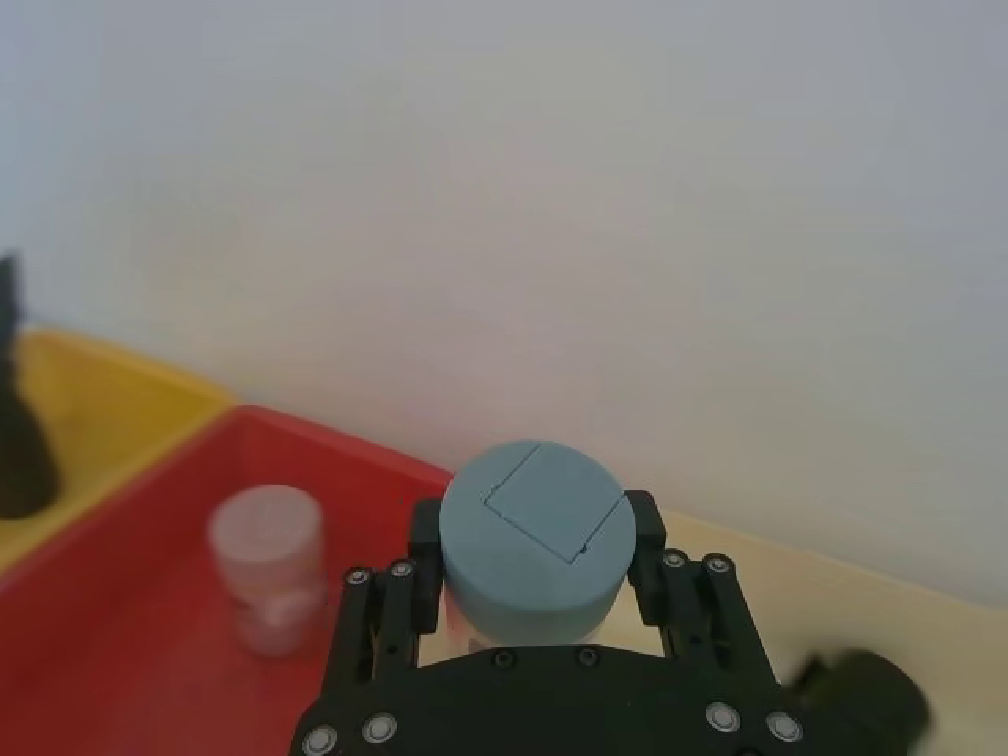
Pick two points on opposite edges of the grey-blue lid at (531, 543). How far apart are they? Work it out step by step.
True size ≈ 4.7 cm
Opposite edges: (441, 543), (635, 543)
Size in the image = 635 - 441 = 194 px
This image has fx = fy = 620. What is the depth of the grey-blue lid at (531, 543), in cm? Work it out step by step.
Distance = focal length * true size / size in the image = 620 * 4.7 / 194 = 15.0 cm
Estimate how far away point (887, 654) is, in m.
0.34
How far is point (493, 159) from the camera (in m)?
0.35
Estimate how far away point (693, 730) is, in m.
0.10
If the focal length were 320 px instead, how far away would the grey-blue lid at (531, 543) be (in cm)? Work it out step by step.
Distance = focal length * true size / size in the image = 320 * 4.7 / 194 = 7.8 cm
